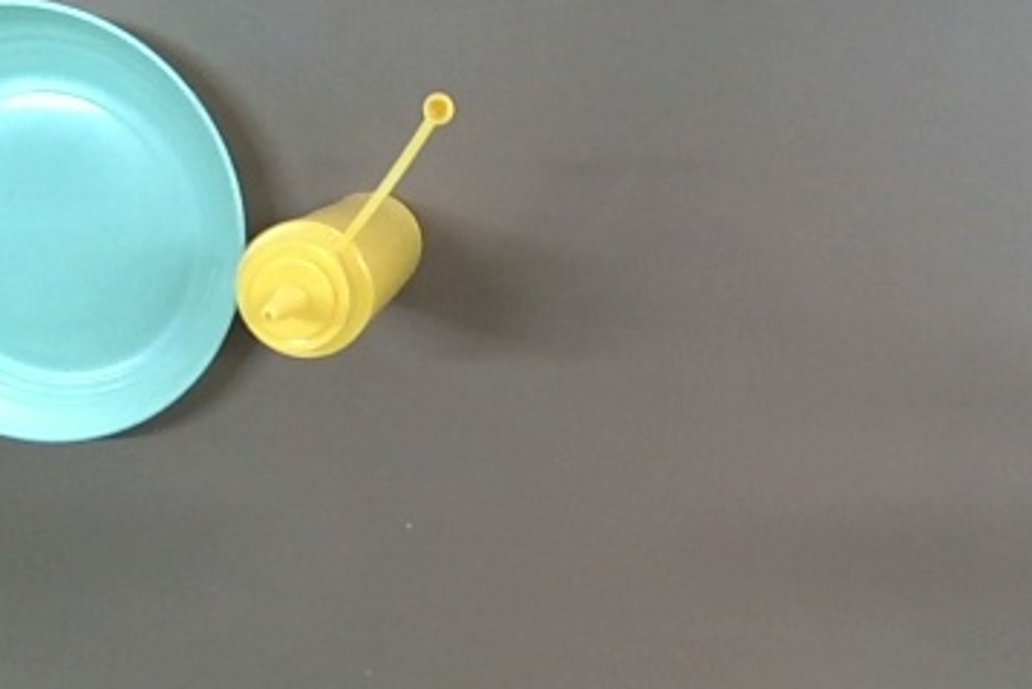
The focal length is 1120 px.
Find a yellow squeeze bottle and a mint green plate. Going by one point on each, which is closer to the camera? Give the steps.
Yellow squeeze bottle: at (321, 272), depth: about 37.0 cm
Mint green plate: at (27, 200), depth: about 51.7 cm
Comparison: 37.0 < 51.7
Closer: yellow squeeze bottle
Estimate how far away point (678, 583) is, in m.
0.55
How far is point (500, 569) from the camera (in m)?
0.55
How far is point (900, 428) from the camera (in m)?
0.53
